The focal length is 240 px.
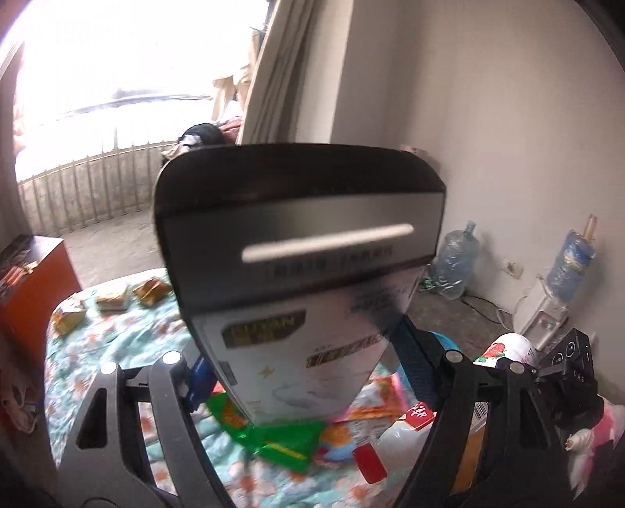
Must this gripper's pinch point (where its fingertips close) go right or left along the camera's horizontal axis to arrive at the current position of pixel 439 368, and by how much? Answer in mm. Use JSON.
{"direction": "right", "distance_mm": 45}

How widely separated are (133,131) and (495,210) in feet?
9.269

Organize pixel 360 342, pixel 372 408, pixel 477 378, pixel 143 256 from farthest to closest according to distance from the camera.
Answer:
pixel 143 256
pixel 372 408
pixel 360 342
pixel 477 378

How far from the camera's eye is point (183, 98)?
160.8 centimetres

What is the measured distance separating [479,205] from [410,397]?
1434 mm

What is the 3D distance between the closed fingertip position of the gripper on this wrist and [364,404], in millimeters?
226

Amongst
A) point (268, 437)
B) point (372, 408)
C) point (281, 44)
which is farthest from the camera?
point (281, 44)

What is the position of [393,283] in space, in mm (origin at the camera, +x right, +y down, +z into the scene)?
(26, 11, 74)

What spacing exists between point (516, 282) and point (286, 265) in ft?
5.902

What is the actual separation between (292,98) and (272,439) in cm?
157.2

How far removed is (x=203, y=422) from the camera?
0.755ft

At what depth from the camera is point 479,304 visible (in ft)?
4.355

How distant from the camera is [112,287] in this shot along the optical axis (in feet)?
1.171

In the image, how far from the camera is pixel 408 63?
1.239 m

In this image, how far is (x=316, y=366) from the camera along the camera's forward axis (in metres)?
0.091

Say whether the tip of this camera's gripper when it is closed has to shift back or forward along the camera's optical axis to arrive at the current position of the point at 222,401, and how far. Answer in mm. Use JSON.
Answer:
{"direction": "forward", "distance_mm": 109}

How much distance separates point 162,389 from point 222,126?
1874 mm

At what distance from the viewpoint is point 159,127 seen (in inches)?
62.93

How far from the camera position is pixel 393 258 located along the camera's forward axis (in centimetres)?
6.7

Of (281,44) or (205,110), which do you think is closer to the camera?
(281,44)

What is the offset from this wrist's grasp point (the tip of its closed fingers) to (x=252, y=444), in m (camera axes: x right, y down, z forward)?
(-0.076, 0.205, 0.083)

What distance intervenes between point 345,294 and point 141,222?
2.126 metres

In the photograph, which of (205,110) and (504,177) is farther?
(205,110)

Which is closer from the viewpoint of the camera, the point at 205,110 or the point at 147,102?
the point at 147,102

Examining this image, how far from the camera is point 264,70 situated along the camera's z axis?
1.072 meters

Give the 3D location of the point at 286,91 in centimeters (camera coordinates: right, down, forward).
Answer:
(-16.9, -96.0, 123.2)

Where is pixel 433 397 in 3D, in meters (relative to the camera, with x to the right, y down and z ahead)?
(0.041, 0.052, 0.064)
